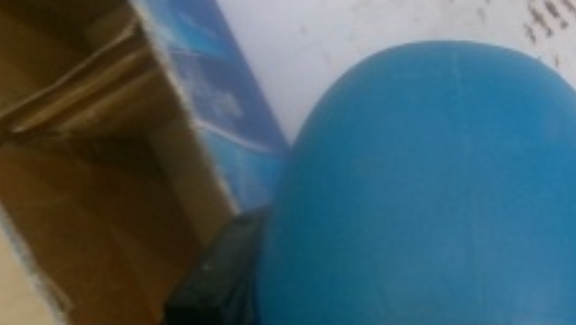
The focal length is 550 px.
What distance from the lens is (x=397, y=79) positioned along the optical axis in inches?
3.55

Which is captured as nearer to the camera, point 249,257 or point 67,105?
point 249,257

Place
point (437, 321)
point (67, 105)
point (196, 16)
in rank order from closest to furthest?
1. point (437, 321)
2. point (67, 105)
3. point (196, 16)

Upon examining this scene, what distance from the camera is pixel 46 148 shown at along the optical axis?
32.1cm

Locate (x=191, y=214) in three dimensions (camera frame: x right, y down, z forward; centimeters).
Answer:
(-6.9, 3.9, 42.3)

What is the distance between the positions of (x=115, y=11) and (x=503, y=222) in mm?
406

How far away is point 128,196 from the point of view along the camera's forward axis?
36.8 centimetres

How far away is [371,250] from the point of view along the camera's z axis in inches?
2.93

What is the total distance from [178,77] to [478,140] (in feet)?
0.629

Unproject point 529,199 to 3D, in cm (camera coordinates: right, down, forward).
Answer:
(3.4, 0.5, 7.4)

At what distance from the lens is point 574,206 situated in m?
0.075

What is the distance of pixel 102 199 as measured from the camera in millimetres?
343

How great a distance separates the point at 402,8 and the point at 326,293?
34.8 cm

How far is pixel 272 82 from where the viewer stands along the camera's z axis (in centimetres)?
41.1

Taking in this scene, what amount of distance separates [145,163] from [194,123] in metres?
0.172

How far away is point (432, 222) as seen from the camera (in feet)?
0.242

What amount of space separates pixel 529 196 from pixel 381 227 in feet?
0.071

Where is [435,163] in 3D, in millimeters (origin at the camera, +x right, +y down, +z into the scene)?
(22, 0, 78)

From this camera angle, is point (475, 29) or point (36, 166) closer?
point (36, 166)

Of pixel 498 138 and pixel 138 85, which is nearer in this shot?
pixel 498 138

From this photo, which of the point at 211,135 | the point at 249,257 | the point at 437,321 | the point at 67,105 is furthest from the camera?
the point at 67,105

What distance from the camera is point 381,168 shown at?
0.080 m

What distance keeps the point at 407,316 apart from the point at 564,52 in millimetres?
361
